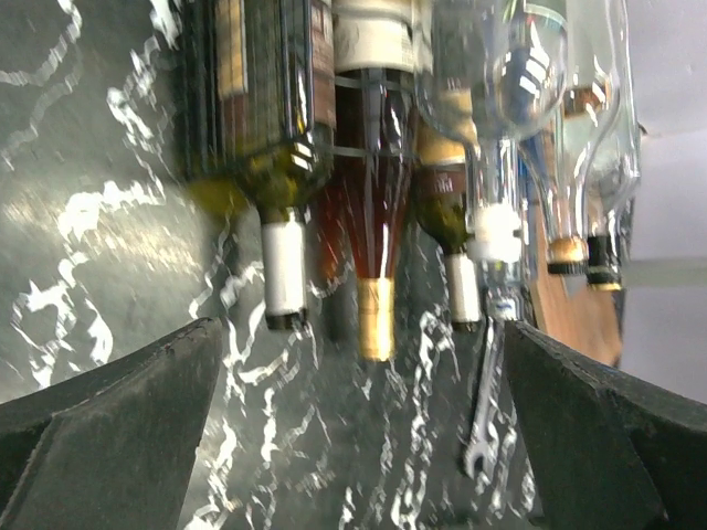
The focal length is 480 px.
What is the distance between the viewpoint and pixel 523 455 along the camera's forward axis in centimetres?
60.5

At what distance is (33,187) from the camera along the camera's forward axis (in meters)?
0.269

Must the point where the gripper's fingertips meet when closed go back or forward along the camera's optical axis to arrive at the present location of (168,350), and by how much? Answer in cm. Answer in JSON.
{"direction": "back", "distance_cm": 3.8}

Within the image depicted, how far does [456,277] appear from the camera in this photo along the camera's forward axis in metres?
0.425

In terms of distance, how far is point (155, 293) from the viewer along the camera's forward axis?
31.2cm

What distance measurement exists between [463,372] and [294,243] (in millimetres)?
298

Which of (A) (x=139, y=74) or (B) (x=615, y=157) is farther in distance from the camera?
(B) (x=615, y=157)

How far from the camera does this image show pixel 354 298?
421 millimetres

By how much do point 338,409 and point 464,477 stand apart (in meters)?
0.211

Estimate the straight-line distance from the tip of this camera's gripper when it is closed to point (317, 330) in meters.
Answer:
0.250

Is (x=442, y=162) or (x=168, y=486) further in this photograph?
(x=442, y=162)

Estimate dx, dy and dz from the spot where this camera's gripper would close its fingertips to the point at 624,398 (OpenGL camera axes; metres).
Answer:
(0.045, -0.004, 0.068)

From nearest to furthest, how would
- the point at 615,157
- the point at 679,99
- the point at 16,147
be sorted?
the point at 16,147 < the point at 615,157 < the point at 679,99

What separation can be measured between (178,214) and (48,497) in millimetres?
271

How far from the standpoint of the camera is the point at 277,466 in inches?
14.51

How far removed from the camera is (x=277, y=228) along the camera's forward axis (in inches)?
12.05

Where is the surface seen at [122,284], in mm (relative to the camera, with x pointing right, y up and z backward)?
(-143, -12, -298)

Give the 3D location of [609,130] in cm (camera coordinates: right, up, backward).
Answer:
(19.7, 10.4, -36.1)

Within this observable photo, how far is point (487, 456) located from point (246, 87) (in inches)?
18.67

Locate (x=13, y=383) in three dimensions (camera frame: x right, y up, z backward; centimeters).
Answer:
(-18.4, -6.4, -26.1)

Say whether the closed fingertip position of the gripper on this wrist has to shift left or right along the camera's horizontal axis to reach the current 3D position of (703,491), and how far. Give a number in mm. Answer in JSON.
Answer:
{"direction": "right", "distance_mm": 42}

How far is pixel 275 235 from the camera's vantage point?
1.005 ft

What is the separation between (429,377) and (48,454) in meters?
0.443

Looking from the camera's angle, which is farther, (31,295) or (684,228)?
(684,228)

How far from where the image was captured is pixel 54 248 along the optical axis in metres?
0.275

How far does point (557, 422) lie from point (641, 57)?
2.820ft

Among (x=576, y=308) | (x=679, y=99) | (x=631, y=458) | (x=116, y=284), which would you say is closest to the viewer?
(x=631, y=458)
